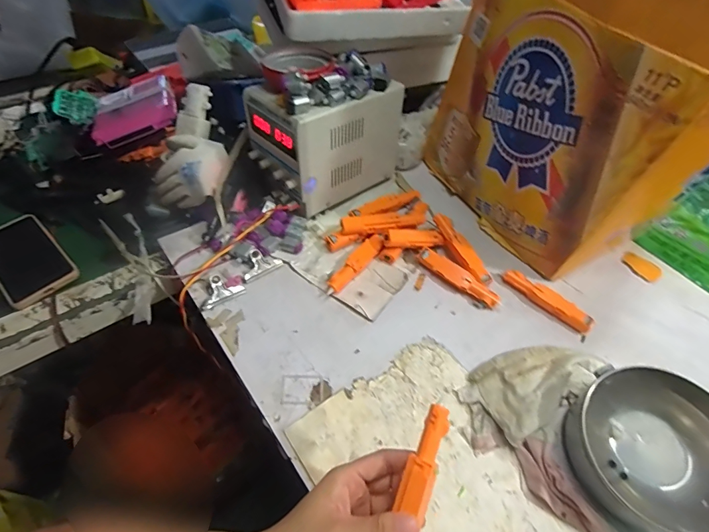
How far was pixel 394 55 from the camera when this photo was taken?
657mm

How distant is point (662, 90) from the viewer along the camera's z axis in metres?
0.35

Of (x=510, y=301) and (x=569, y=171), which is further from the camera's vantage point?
(x=510, y=301)

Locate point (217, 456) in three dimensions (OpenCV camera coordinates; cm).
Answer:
(-28.4, 39.5, 80.8)

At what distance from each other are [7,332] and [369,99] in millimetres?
514

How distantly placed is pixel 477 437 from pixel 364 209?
0.33 metres

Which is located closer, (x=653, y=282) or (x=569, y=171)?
(x=569, y=171)

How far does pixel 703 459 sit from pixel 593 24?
16.14 inches

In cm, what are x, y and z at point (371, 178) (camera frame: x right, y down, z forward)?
(2.6, -13.5, 60.3)

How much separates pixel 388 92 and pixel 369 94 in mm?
34

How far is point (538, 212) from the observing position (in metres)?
0.50

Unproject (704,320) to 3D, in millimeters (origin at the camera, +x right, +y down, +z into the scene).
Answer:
(469, 73, 520)

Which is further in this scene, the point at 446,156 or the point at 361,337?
the point at 446,156

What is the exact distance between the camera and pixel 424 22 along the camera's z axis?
1.991 feet

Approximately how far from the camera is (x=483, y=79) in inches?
19.94

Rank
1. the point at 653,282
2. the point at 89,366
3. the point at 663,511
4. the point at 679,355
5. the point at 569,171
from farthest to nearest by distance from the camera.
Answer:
the point at 89,366
the point at 653,282
the point at 679,355
the point at 569,171
the point at 663,511

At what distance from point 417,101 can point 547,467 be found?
680mm

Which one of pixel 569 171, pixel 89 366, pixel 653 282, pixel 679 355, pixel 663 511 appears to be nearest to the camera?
pixel 663 511

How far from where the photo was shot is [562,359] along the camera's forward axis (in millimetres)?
451

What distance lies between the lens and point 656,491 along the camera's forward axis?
1.160ft

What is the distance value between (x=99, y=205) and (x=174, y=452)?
1.724 feet

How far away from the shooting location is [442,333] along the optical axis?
1.591 feet

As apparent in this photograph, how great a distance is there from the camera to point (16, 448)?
0.86 m
